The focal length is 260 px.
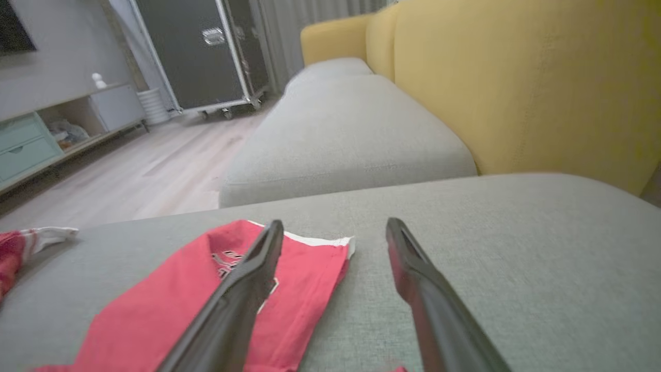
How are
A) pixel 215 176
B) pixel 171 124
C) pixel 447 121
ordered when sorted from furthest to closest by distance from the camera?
pixel 171 124, pixel 215 176, pixel 447 121

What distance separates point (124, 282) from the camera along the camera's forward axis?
0.25 metres

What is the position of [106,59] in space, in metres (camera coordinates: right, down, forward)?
(-2.217, -1.459, 2.420)

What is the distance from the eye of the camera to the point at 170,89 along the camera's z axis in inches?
88.30

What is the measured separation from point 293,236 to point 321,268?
61mm

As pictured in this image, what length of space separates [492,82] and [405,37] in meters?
0.75

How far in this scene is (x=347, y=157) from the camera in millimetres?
515

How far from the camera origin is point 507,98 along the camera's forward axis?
431mm

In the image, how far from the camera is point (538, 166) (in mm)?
440

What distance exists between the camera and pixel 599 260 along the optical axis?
206 mm

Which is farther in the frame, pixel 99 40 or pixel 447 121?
pixel 99 40

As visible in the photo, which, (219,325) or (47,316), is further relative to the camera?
(47,316)

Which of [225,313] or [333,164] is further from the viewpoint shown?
[333,164]

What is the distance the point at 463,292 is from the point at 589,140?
16.65 inches

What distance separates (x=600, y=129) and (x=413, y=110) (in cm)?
39.1

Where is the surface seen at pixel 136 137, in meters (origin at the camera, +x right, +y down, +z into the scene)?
(-1.865, -0.663, 2.408)

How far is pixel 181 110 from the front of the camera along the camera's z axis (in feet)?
7.70

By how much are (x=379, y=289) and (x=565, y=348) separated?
0.12 m

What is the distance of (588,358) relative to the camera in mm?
148

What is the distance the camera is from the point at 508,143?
0.45m

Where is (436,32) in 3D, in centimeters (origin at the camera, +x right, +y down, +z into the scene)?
(29.7, -49.1, 70.6)

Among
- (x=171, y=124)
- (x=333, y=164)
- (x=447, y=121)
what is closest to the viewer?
(x=333, y=164)

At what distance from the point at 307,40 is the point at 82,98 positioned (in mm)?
1897
